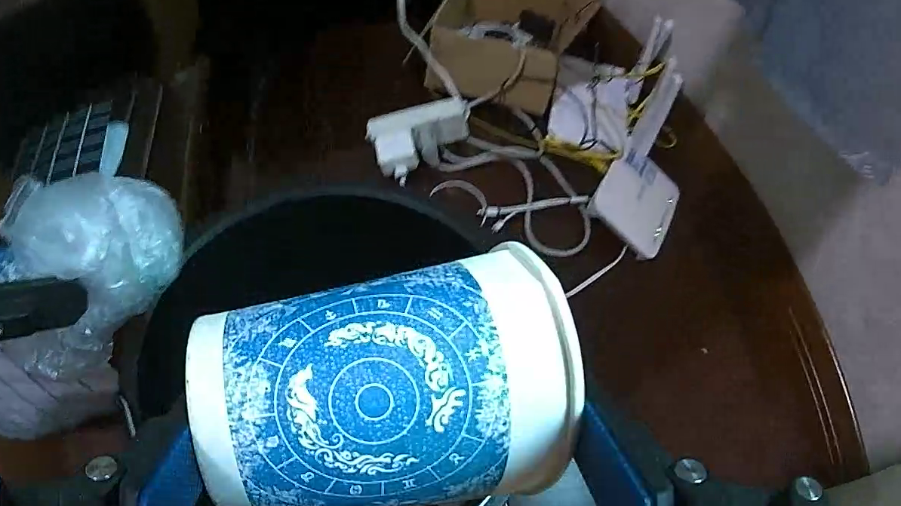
To line the white router up vertically with the white power strip in the picture, must the white router slide to the right?
[a] yes
[b] no
=> b
Numbering the items starting from the image's right edge, which gets number 1, the blue-and-white paper cup or the white router?
[a] the white router
[b] the blue-and-white paper cup
=> a
If this image loads line by line from the top down, which of the blue-and-white paper cup or the white power strip appears on screen first?
[a] the blue-and-white paper cup
[b] the white power strip
=> b
